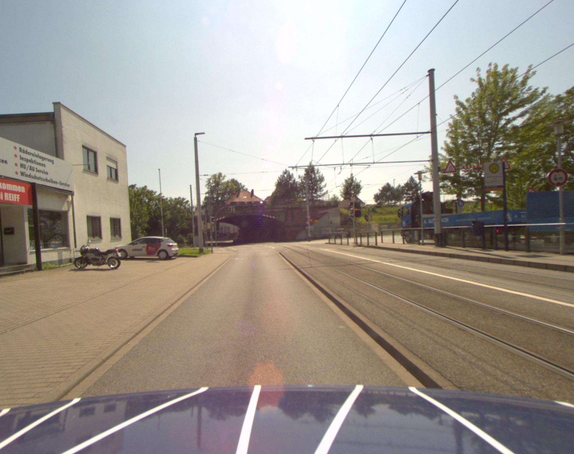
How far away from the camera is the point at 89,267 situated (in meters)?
13.3

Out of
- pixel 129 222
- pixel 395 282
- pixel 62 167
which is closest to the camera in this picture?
pixel 395 282

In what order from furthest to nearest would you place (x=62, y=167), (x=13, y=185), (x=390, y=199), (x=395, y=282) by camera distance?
(x=390, y=199)
(x=62, y=167)
(x=13, y=185)
(x=395, y=282)

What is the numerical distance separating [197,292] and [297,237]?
1732 inches

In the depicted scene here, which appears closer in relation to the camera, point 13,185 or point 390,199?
point 13,185

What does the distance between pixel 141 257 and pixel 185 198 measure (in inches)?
1153

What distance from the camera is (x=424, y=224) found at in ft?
68.8

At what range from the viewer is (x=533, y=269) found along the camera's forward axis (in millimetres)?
9216

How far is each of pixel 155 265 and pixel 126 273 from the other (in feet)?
9.48

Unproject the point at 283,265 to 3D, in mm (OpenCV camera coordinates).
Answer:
(-255, 1919, 14743)

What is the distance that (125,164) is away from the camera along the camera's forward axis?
22777 mm

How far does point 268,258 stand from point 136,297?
11.9m

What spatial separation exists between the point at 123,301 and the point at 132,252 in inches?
469

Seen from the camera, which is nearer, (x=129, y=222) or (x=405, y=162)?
(x=405, y=162)

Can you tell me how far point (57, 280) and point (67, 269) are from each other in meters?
3.69

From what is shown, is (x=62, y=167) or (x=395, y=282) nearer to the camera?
(x=395, y=282)

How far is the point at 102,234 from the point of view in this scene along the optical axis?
18661 millimetres

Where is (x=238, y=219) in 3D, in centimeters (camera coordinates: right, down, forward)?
(-1086, -152, 6477)

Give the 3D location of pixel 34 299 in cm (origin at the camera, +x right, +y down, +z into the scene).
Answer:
(-691, 198, 751)

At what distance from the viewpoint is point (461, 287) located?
24.3 feet

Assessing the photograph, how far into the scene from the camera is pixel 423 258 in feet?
45.3

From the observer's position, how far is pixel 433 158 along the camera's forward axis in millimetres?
17424

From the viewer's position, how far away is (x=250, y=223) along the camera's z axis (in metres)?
65.0
